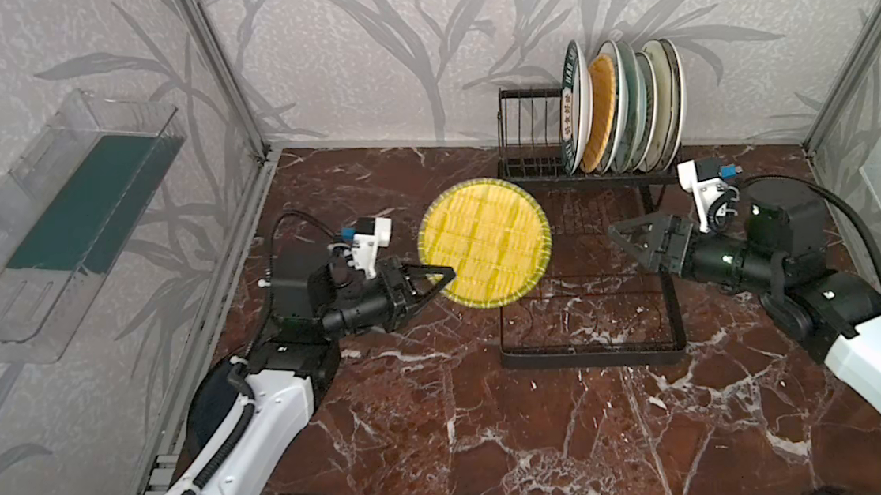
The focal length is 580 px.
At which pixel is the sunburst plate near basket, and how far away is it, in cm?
(655, 46), 84.8 cm
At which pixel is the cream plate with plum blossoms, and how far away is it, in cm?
(671, 85), 79.2 cm
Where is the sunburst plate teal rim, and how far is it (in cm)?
(672, 54), 81.1 cm
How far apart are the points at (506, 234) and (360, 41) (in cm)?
53.0
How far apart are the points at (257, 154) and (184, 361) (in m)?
0.466
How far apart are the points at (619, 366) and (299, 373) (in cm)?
52.9
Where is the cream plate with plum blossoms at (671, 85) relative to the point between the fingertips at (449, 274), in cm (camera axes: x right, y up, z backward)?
30.0, 25.6, -1.4
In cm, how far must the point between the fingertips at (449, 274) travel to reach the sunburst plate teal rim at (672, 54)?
43.1
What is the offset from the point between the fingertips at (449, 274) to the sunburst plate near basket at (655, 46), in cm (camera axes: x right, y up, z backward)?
29.2, 32.2, -6.9
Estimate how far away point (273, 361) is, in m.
0.608
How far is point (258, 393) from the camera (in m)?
0.560
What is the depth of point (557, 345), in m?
0.958
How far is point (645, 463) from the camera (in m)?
0.839
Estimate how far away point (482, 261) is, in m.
0.793
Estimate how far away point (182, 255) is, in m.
1.018
